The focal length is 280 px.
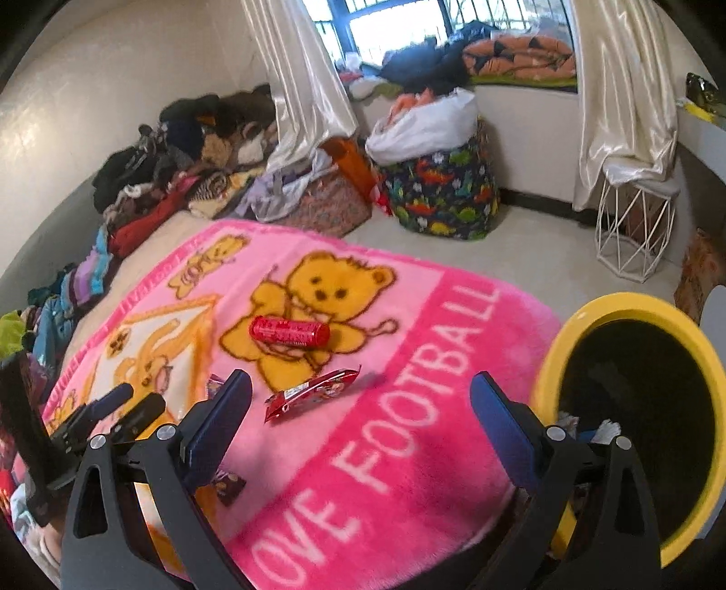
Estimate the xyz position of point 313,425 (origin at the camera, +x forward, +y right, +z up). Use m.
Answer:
(0.227, -0.043, -0.113)

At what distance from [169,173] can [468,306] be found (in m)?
1.687

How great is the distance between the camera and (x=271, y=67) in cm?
126.5

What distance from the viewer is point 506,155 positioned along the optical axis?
1089 mm

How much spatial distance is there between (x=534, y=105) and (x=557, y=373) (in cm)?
124.4

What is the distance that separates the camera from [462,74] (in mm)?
900

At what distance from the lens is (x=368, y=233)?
4.606ft

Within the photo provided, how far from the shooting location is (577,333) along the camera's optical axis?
0.183m

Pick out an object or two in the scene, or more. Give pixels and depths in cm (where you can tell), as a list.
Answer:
- red can (287, 332): 28.7 cm
- white wire stool (635, 231)
- yellow-rimmed bin (635, 408)
- dinosaur-print bag (442, 194): 100.3 cm

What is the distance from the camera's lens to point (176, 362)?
0.324 m

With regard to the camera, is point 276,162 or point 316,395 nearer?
point 316,395

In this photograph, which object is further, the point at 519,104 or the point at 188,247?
the point at 519,104

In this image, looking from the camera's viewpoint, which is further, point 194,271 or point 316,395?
point 194,271

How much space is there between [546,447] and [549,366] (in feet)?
0.454

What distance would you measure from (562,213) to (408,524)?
4.745 feet

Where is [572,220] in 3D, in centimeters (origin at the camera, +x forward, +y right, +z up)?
(104.9, 104.9, 38.0)

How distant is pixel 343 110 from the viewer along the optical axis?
1345 mm

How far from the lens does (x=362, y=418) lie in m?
0.221
